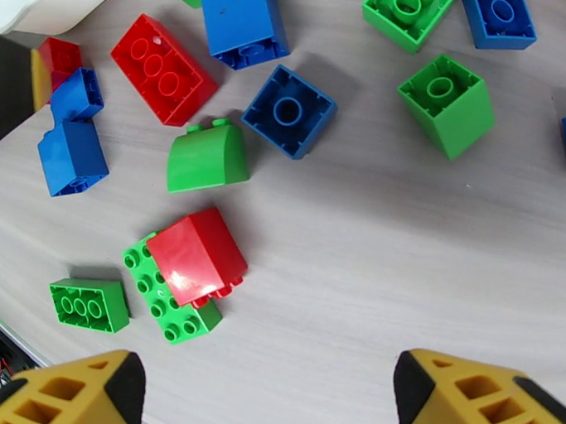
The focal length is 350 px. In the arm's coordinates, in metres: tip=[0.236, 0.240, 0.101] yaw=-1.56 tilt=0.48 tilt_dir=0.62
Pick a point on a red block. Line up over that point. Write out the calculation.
Red block: pixel (195, 256)
Where the gripper would land: (331, 280)
Offset right in the image ≈ -0.060 m
Offset up in the image ≈ 0.018 m
Image right, in the arm's axes = (cos(yaw), sin(yaw)) = (cos(-1.56), sin(-1.56)) = (0.011, -1.000)
Image up, in the arm's axes = (-sin(yaw), cos(yaw)) = (1.000, 0.011)
Move = offset right × image right + offset up × image up = -0.060 × (0.011, -1.000) + 0.018 × (1.000, 0.011) = (0.017, 0.060) m
New position = tip + move = (0.236, 0.240) + (0.017, 0.060) = (0.253, 0.300) m
Length of the move = √(0.017² + 0.060²) = 0.062 m
Lined up already (within 0.02 m)? 0.062 ≥ 0.02, so no
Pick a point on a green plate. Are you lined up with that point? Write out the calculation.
Green plate: pixel (168, 318)
Where the gripper would land: (331, 280)
Offset right in the image ≈ -0.088 m
Offset up in the image ≈ -0.025 m
Image right, in the arm's axes = (cos(yaw), sin(yaw)) = (cos(-1.56), sin(-1.56)) = (0.011, -1.000)
Image up, in the arm's axes = (-sin(yaw), cos(yaw)) = (1.000, 0.011)
Move = offset right × image right + offset up × image up = -0.088 × (0.011, -1.000) + (-0.025) × (1.000, 0.011) = (-0.026, 0.088) m
New position = tip + move = (0.236, 0.240) + (-0.026, 0.088) = (0.210, 0.328) m
Length of the move = √((-0.026)² + 0.088²) = 0.092 m
Lined up (within 0.02 m)? 0.092 ≥ 0.02, so no
